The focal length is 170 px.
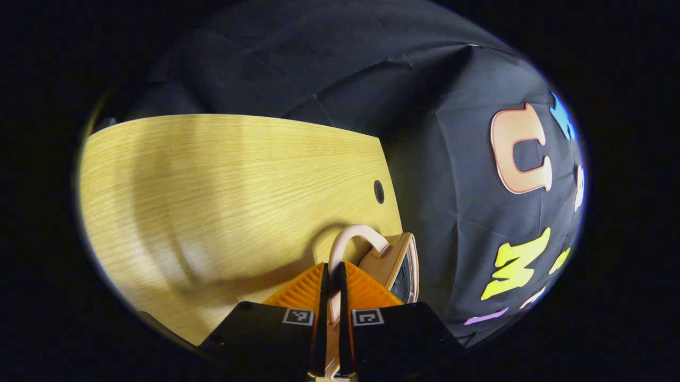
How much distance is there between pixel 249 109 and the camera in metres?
0.404

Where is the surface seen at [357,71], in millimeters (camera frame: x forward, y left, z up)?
(321, -46, 353)

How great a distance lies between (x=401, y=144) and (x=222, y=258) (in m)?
0.453

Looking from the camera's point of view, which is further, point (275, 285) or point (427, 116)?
point (427, 116)

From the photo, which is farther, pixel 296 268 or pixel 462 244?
pixel 462 244

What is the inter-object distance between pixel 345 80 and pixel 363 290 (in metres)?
0.518

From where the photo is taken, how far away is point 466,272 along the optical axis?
0.385m

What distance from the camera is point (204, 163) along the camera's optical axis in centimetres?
8.0

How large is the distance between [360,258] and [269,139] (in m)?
0.197

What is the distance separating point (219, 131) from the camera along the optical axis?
0.288 ft

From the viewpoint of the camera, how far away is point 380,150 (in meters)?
0.413

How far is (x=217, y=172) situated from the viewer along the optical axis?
0.087 meters

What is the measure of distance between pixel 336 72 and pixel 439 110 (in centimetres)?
28.1

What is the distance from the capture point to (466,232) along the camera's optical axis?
369 millimetres

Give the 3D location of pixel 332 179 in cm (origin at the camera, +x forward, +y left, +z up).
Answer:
(19.6, 0.8, 1.9)

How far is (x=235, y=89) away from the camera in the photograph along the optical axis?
0.318 m

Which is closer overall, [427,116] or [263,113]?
[427,116]
